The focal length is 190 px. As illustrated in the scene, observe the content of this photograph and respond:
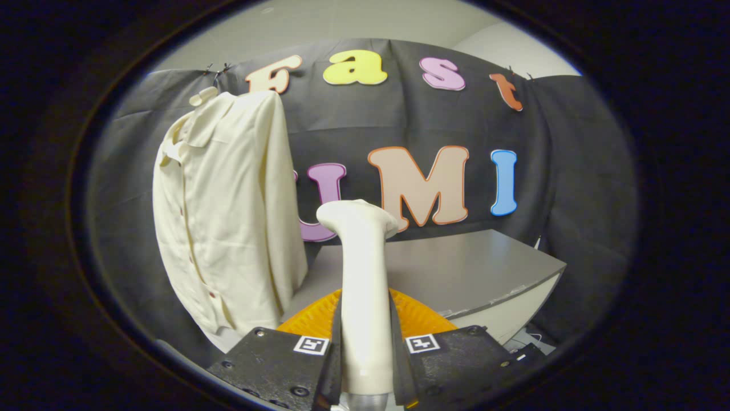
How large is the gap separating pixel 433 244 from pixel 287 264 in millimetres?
362

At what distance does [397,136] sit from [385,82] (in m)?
0.259

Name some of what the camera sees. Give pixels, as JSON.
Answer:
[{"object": "garment steamer", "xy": [365, 268]}, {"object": "hanger", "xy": [203, 96]}, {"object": "black cloth wall", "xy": [571, 171]}]

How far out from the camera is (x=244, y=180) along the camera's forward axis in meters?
0.215

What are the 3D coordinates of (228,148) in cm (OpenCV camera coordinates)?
(-21.0, -11.1, 20.2)

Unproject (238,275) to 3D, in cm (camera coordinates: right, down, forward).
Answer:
(-20.5, 11.1, 22.1)

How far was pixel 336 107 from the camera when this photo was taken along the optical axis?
52.3 cm

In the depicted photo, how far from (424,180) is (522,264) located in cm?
42.0

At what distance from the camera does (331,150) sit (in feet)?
1.819

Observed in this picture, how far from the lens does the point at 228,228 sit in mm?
214

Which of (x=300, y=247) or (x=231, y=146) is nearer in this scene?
(x=231, y=146)

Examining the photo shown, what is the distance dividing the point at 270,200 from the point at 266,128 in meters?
0.127

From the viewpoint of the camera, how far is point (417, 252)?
1.426 ft

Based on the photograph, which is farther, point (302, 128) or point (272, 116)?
point (302, 128)

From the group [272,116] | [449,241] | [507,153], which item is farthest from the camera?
[507,153]

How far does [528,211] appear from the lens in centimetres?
64.8

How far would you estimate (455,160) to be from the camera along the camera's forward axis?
1.911ft

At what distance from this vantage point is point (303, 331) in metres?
0.076
